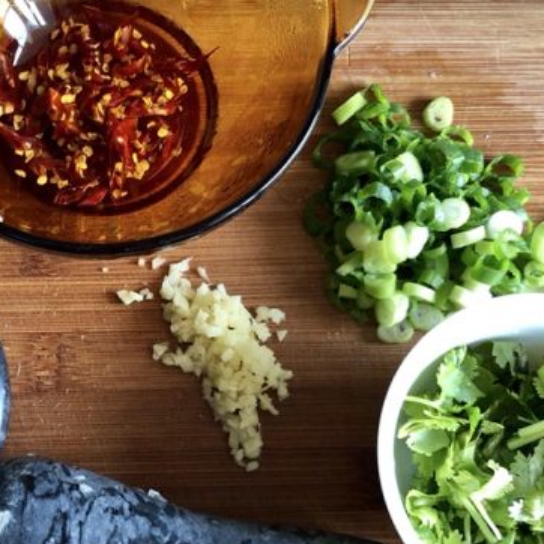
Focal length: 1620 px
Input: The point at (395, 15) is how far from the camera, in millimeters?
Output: 608
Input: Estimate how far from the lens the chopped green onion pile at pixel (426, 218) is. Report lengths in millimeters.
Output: 572
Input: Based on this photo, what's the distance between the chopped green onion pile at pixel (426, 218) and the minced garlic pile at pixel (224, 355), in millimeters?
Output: 86
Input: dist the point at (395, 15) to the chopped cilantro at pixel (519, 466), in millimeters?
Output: 180
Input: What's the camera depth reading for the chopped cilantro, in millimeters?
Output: 536
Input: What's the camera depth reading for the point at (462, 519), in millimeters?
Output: 542
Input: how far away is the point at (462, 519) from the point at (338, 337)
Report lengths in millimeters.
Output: 82
